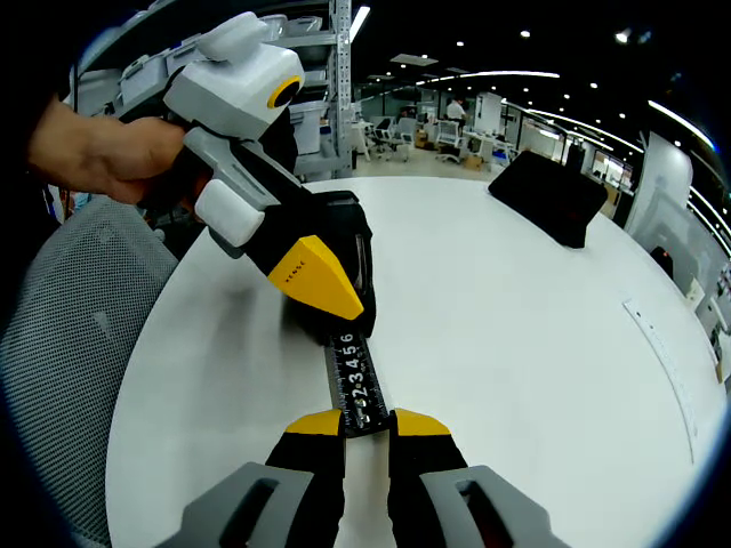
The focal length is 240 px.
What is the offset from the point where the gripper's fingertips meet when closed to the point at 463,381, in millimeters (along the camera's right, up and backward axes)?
(58, 1, -18)

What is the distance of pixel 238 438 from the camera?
108 millimetres

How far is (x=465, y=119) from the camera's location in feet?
12.271

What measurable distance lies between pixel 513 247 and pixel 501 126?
5.468 metres

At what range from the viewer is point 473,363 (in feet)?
0.503

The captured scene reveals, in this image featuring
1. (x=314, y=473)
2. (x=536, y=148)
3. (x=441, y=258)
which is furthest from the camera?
(x=536, y=148)

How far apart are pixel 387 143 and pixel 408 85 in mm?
2216

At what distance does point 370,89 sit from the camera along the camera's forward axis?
380.4 cm

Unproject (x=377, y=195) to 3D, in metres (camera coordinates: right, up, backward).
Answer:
(0.014, 0.159, -0.383)

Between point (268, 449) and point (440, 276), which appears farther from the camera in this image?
point (440, 276)

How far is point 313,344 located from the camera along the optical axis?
0.547 ft

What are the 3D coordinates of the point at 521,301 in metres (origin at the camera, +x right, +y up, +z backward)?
(0.147, -0.011, -0.201)

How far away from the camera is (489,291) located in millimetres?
209

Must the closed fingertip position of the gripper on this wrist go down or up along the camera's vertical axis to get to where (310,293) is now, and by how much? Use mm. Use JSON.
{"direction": "up", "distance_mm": 60}

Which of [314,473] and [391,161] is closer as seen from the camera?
[314,473]

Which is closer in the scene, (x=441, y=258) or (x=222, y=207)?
(x=222, y=207)

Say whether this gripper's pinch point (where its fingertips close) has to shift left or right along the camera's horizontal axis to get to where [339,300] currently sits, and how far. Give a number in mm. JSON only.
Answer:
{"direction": "left", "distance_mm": 20}

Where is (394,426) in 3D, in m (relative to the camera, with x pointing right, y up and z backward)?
(0.011, -0.058, -0.091)

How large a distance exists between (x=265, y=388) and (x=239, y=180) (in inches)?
4.85

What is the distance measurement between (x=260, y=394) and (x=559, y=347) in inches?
9.30

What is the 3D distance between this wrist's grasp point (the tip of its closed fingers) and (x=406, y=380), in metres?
0.028

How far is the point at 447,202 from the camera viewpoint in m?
0.375

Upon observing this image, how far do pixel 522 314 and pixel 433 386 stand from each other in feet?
0.380

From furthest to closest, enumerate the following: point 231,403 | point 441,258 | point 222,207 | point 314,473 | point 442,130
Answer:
point 442,130 → point 441,258 → point 231,403 → point 222,207 → point 314,473

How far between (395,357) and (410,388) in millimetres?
25

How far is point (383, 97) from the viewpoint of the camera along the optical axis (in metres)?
3.939

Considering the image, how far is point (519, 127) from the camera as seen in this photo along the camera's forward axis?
11.488 feet
